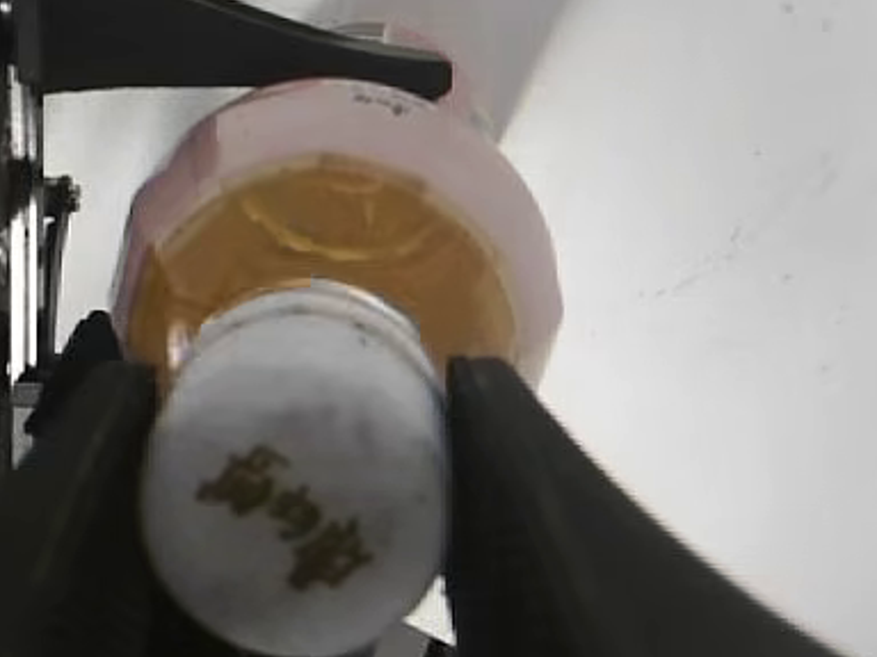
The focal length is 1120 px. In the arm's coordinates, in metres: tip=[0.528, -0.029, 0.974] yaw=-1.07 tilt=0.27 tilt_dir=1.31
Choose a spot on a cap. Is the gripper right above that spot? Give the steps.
Cap: at (293, 498)
Where the gripper would land: (305, 443)
Gap right in the picture: about 0.003 m
Gap up in the picture: about 0.003 m
Picture right, in the arm's axes = (cos(yaw), sin(yaw)) = (cos(-1.07), sin(-1.07)) = (0.480, -0.877)
Picture up, in the arm's axes = (-sin(yaw), cos(yaw)) = (0.877, 0.480)
Move = gap right * picture right + gap up * picture up = 0.003 * (0.480, -0.877) + 0.003 * (0.877, 0.480) = (0.004, -0.001) m
Target = tip + move = (0.528, -0.029) + (0.004, -0.001) = (0.532, -0.030) m
Distance to move = sqrt(0.004^2 + (-0.001)^2) = 0.004 m
Lined up (within 0.02 m)? 0.004 < 0.02, so yes
